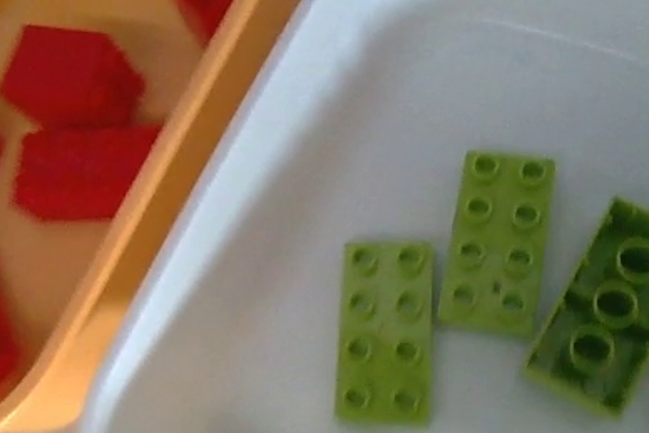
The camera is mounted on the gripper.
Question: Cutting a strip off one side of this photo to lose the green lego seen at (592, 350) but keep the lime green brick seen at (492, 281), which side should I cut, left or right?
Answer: right

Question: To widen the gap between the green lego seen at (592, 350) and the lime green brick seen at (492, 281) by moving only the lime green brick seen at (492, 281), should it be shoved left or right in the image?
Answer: left

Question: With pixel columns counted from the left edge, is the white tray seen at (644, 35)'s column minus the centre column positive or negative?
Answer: positive

